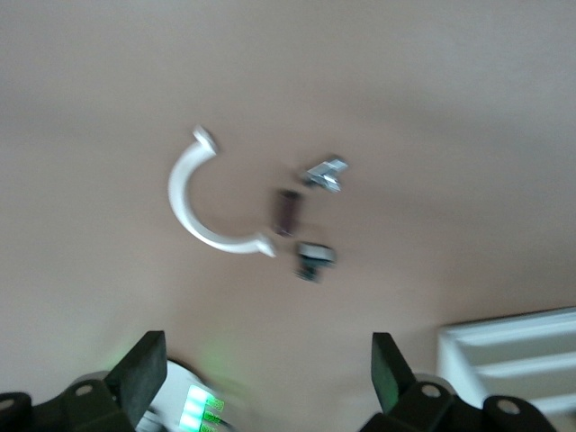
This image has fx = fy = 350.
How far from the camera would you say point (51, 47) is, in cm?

I'd estimate 40.3 cm.

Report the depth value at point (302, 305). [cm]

Approximately 59.3 cm.

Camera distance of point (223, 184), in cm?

It's about 48.7 cm away.

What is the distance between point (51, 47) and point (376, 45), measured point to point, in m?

I'd say 0.380 m.

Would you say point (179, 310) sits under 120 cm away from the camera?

yep

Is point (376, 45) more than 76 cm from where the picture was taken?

nope

